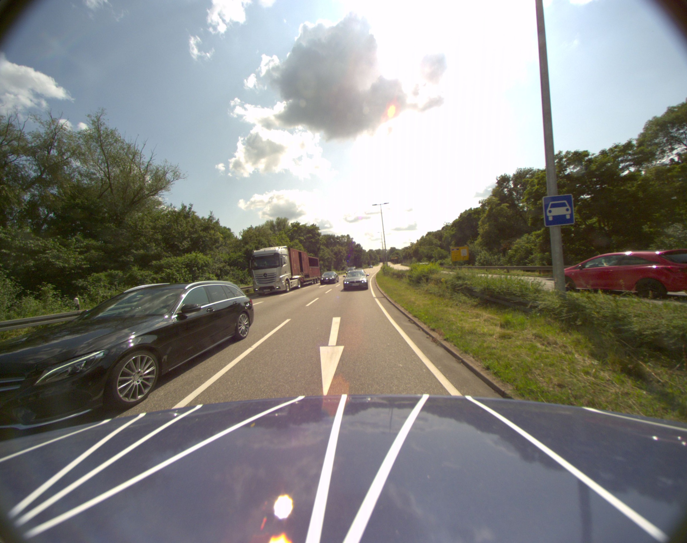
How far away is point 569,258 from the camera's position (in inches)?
784

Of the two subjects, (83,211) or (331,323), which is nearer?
(331,323)

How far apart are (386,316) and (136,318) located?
22.0ft

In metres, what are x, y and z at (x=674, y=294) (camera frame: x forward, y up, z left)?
(6.62, -0.56, -9.05)

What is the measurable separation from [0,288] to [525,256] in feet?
134

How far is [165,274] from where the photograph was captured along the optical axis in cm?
1800

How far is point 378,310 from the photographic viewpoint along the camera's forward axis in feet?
31.7

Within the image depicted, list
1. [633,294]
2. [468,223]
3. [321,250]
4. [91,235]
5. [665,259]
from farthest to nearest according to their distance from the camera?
[468,223], [321,250], [91,235], [633,294], [665,259]

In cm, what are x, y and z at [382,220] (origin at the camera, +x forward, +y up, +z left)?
(3407, 754, -532)

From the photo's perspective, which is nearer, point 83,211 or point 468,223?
point 83,211

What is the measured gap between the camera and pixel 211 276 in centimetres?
2180

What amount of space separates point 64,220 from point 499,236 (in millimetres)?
54165

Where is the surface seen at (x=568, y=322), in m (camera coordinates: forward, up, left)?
(4.46, -0.88, -4.12)

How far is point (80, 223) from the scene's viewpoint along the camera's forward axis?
818 inches

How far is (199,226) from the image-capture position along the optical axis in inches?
1013

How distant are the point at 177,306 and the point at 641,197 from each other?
2455 centimetres

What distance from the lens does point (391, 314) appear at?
864cm

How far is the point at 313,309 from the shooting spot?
34.5 feet

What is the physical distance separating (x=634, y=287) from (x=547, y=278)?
475 inches

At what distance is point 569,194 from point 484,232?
23934 millimetres

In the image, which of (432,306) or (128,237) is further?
(128,237)

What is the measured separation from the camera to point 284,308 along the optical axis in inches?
447

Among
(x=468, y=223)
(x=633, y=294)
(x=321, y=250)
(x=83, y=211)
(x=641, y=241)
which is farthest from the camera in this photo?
(x=468, y=223)
